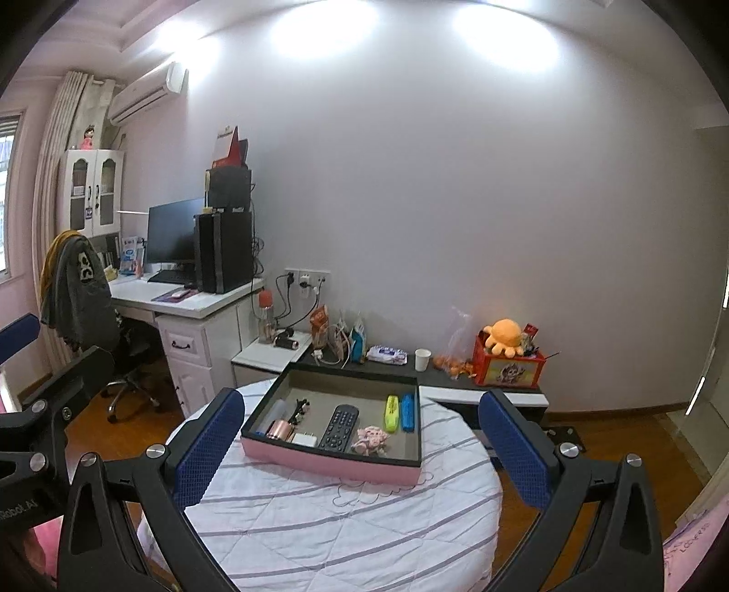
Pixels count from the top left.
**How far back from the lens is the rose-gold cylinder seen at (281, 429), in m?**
approx. 0.41 m

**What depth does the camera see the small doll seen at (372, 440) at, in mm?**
approx. 390 mm

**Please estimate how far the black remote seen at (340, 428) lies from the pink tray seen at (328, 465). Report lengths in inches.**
approx. 4 in

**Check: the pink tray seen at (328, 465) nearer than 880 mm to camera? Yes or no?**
yes

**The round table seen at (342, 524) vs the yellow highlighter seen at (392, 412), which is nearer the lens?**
the round table

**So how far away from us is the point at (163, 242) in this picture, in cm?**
approx. 134 cm

